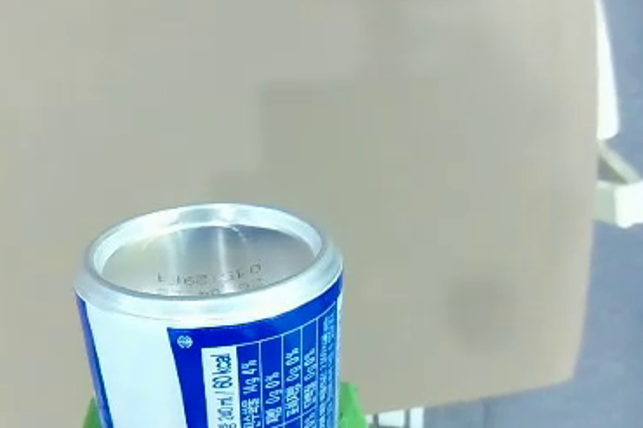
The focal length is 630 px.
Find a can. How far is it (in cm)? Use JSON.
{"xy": [211, 303], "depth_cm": 9.5}
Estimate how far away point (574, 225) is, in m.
0.36
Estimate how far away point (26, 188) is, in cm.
33.5
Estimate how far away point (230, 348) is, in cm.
9.6
